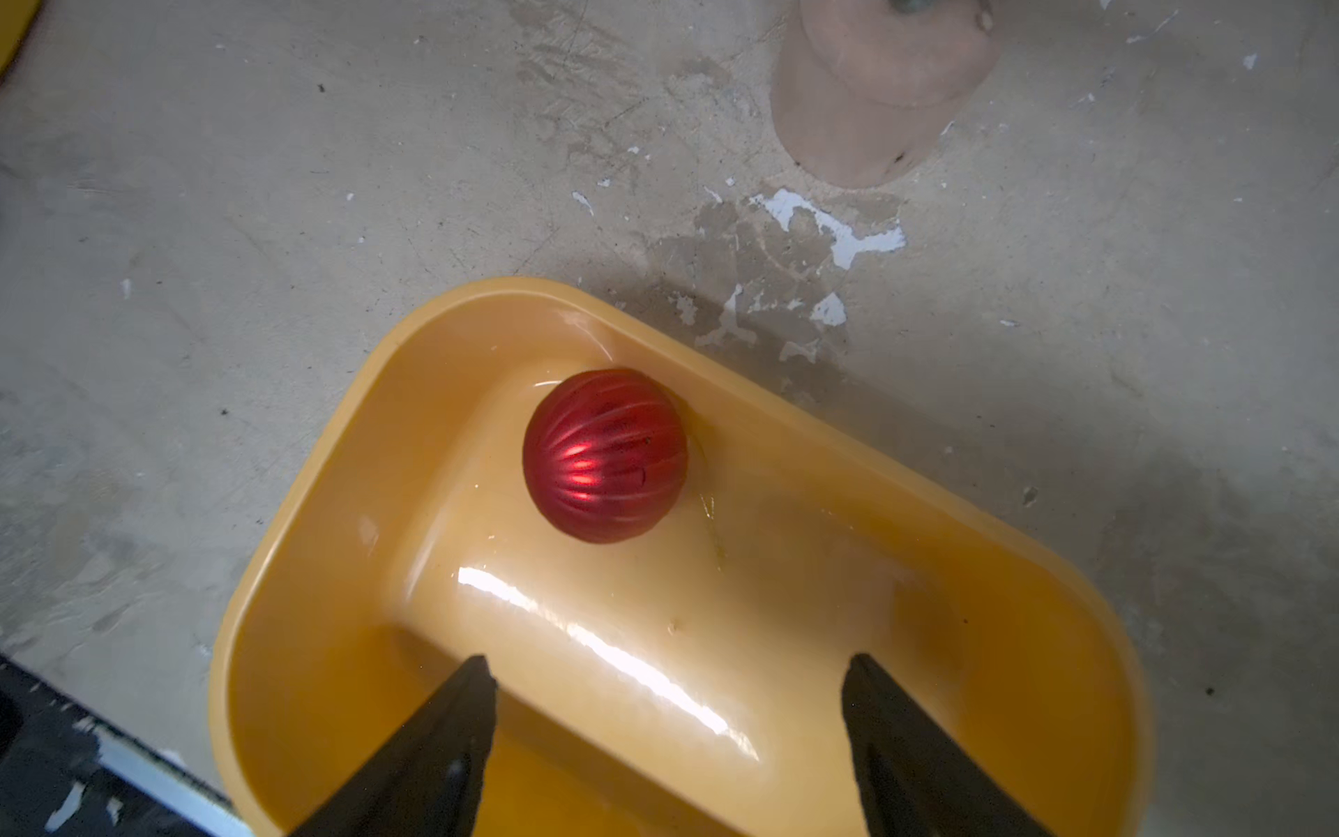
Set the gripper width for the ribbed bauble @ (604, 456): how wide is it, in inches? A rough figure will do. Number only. 2
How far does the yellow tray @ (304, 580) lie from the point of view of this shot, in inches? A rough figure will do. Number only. 6
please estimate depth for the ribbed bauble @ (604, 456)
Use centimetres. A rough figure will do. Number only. 15
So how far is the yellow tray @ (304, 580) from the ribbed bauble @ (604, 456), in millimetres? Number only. 98
